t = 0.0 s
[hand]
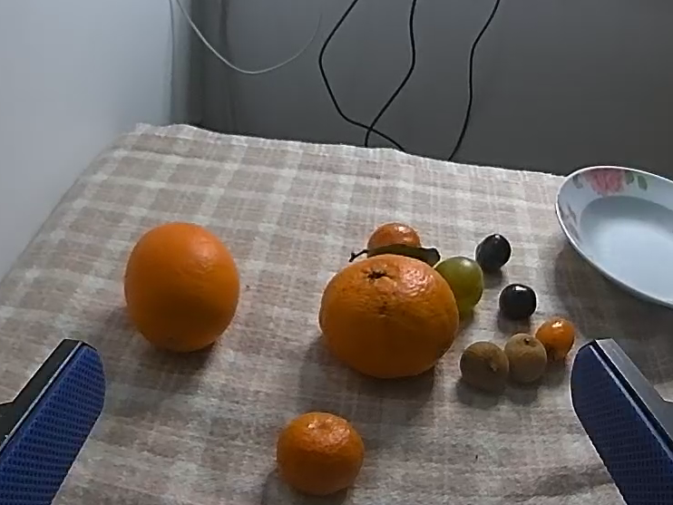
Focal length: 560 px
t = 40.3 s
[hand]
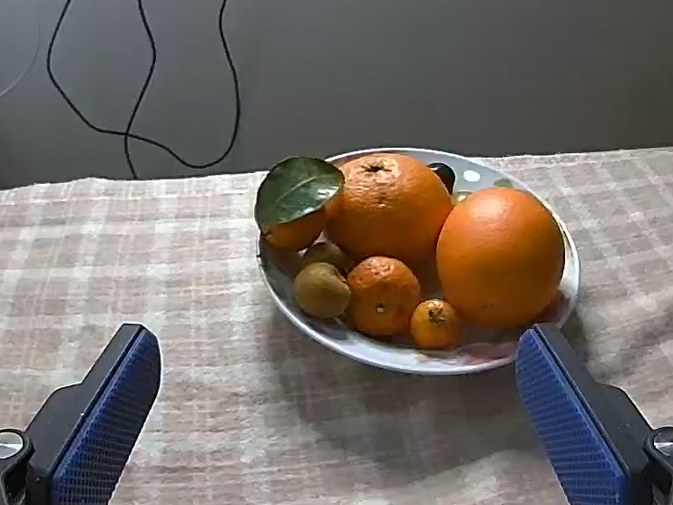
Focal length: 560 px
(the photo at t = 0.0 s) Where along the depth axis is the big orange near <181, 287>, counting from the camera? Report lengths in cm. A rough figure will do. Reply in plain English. 28 cm from the camera.
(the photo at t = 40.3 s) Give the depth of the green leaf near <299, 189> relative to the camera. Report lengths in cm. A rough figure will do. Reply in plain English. Its depth is about 28 cm.
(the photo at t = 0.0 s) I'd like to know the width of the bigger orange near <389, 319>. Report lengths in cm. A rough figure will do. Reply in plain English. Close to 8 cm.
